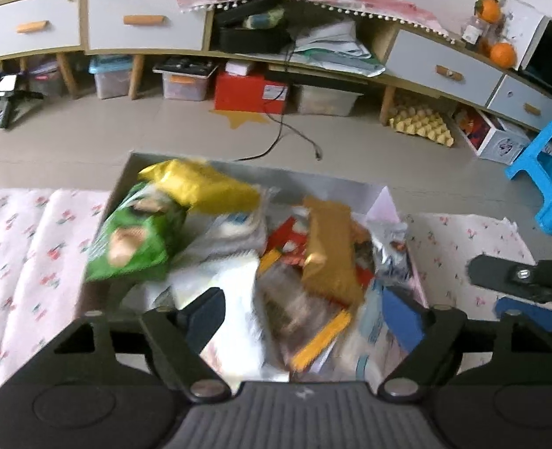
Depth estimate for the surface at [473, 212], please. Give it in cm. 92.9cm.
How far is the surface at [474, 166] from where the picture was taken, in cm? 110.3cm.
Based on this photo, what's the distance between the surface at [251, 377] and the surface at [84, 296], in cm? 11.8cm.
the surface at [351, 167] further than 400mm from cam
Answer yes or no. Yes.
